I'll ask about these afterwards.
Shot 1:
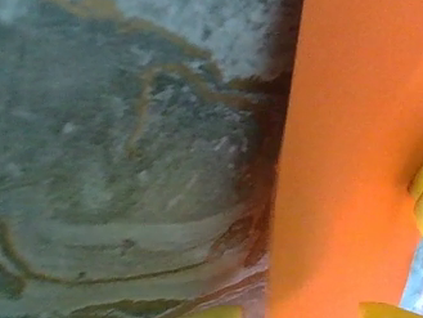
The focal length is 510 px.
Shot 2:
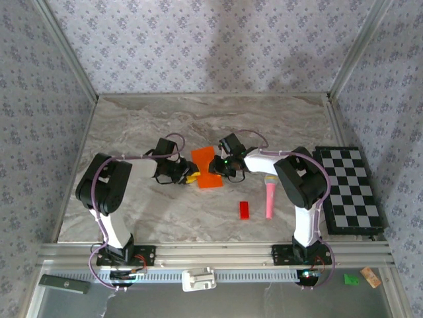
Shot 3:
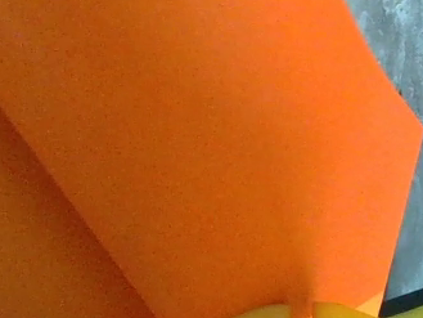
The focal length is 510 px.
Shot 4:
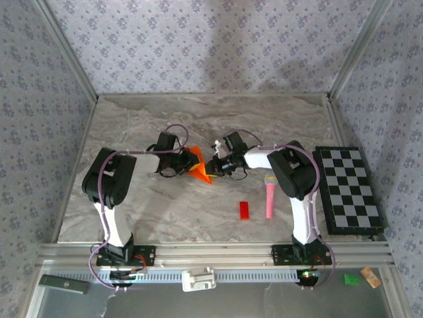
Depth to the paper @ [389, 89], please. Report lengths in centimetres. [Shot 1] approx. 9.5 centimetres
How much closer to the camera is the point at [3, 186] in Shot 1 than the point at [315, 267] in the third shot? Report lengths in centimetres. 3.3 centimetres
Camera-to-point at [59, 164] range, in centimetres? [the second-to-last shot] approx. 6.9 centimetres
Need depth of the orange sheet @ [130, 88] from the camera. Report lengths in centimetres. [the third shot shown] approx. 6.7 centimetres
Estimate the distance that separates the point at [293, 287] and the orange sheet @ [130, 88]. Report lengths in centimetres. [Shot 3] approx. 4.6 centimetres
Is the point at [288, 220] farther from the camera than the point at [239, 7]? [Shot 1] yes
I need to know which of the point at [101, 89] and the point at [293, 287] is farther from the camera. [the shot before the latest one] the point at [293, 287]
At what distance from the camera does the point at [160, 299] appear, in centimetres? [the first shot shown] approx. 8.4 centimetres
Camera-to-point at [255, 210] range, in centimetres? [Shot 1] approx. 8.9 centimetres
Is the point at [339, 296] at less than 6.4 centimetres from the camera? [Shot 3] no
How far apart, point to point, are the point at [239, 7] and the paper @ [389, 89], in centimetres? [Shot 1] approx. 4.6 centimetres
